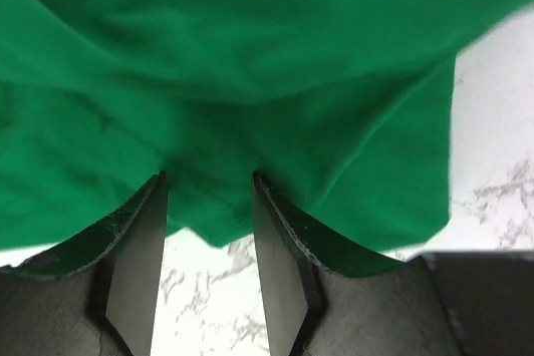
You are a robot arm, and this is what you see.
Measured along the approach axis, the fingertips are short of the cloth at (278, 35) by 4.2cm.
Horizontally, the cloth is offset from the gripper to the right.
